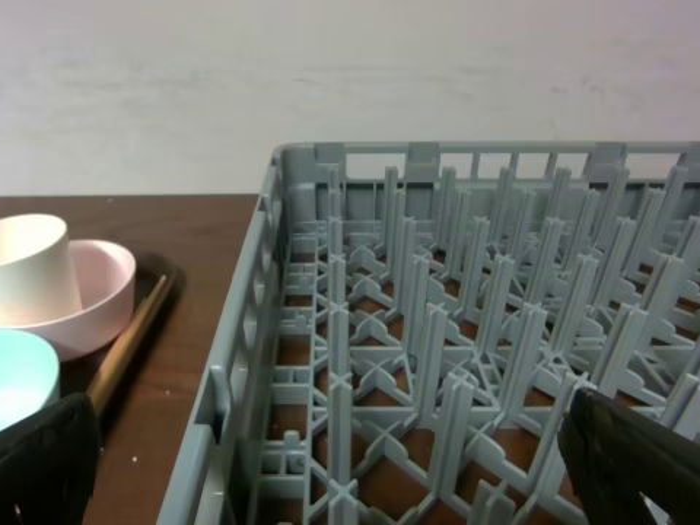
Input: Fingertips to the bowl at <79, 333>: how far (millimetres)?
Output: The bowl at <79, 333> is 286 millimetres away.
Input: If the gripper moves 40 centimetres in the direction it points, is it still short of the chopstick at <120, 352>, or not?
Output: no
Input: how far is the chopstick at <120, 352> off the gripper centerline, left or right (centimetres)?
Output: Best guess: 14.3 centimetres to the left.
